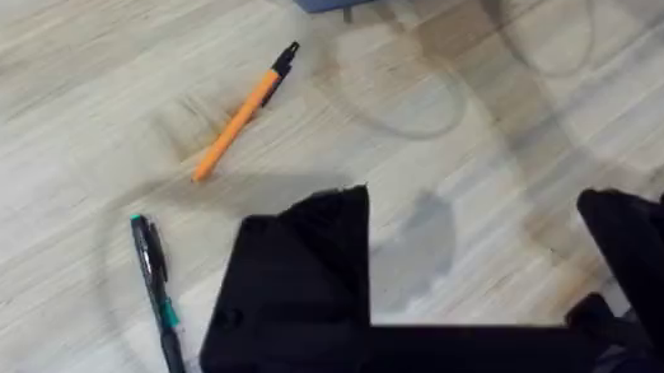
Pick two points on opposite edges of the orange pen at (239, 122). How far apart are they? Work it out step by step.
Real size ≈ 14.7 cm
Edges: (194, 180), (300, 45)
Size in pixels = √((300 − 194)² + (180 − 45)²) = 172 px
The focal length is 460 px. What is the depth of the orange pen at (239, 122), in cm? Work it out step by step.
Depth = focal length × real size ÷ size in pixels = 460 × 14.7 ÷ 172 = 39.3 cm
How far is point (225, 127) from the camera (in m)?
0.39
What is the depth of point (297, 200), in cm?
40.0
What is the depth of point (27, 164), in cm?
35.1
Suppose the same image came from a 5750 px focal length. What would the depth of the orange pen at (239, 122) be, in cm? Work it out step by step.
Depth = focal length × real size ÷ size in pixels = 5750 × 14.7 ÷ 172 = 491.4 cm
